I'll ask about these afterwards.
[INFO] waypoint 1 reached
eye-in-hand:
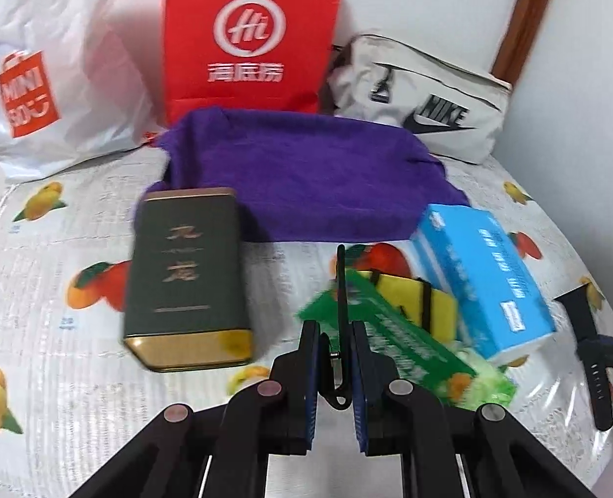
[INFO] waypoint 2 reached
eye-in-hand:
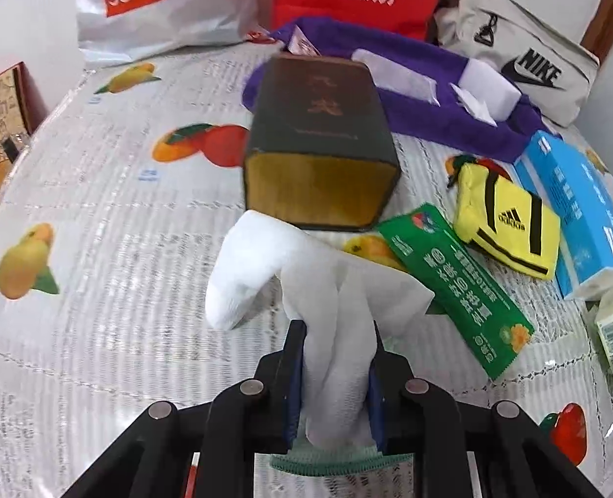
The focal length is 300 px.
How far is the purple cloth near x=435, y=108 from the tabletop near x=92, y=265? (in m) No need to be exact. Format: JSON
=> {"result_m": 0.29}
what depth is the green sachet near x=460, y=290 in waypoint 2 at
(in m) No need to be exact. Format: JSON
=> {"result_m": 0.17}
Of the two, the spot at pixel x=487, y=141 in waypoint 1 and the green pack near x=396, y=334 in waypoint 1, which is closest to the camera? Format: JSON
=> {"result": "green pack near x=396, y=334 in waypoint 1"}
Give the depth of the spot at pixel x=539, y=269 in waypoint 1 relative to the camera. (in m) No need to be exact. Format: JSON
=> {"result_m": 0.32}
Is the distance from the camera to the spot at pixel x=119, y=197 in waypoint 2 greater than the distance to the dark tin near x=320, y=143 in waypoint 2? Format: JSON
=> {"result": true}
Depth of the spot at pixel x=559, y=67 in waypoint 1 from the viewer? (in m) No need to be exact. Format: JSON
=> {"result_m": 0.40}
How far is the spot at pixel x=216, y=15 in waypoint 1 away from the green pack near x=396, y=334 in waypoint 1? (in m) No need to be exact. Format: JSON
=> {"result_m": 0.40}
